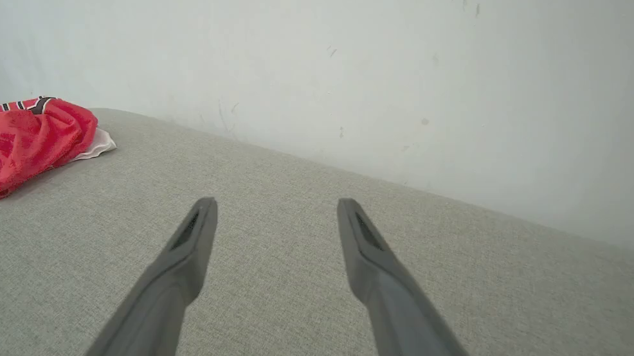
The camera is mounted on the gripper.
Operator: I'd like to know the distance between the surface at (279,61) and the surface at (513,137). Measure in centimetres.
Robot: 36 cm
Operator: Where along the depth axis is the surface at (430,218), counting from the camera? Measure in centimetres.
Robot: 35 cm
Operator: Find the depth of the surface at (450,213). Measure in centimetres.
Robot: 36 cm
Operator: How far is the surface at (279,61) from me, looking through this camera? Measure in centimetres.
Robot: 52 cm
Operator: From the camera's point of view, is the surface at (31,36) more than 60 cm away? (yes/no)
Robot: yes
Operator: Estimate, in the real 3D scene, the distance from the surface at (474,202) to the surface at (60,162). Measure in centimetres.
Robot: 58 cm
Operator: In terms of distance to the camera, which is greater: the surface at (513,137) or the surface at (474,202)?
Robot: the surface at (474,202)
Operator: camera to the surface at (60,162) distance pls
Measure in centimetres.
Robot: 35 cm
